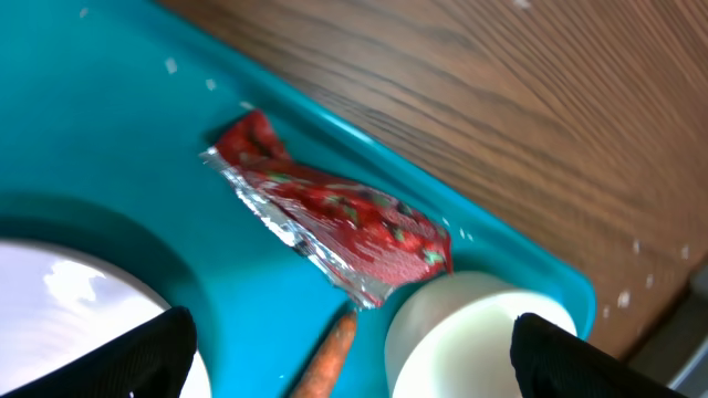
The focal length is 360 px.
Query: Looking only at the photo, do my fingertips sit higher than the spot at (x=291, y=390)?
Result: Yes.
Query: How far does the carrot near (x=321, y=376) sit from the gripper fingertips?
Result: Roughly 137 millimeters.
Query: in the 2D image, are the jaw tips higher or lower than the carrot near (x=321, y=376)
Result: Higher.
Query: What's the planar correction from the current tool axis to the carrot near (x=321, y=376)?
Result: 19 millimeters to the left, 114 millimeters down.
